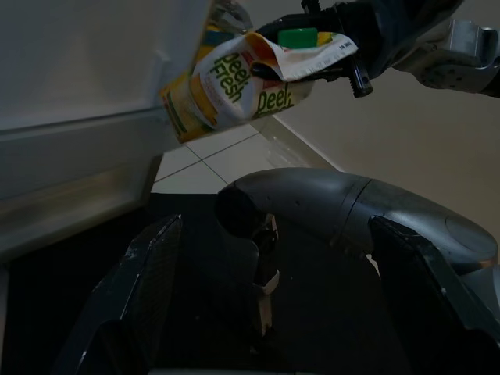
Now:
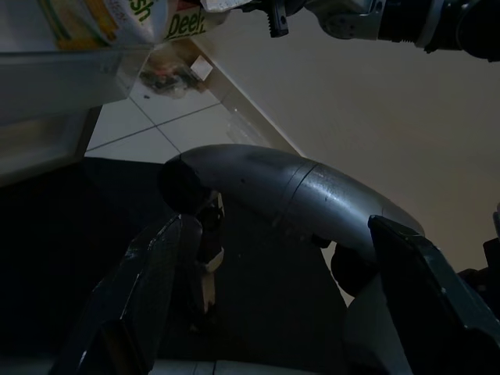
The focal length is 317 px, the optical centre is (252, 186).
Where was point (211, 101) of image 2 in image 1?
[251, 132]
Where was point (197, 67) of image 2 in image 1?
hidden
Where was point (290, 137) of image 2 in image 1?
[330, 158]
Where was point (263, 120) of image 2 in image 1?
[302, 144]
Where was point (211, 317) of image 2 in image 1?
[270, 340]
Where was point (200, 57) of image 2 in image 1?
hidden
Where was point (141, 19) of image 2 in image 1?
moved
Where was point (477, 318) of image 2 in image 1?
on the gripper
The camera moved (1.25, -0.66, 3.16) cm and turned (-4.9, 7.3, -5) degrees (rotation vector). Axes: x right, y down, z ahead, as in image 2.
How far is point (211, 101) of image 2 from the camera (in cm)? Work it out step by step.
Match in image 1: (251, 132)
Lens distortion: small
Without the rotation = (251, 132) rotated by (4.9, -7.3, 5) degrees = (216, 101)
Parallax in x = 216 - 211 = 5 px, too small to triangulate
Depth by eye ≈ 116.7 cm
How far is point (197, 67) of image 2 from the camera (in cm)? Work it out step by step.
Match in image 1: hidden, so can't triangulate
Depth by eye ≈ 110.2 cm
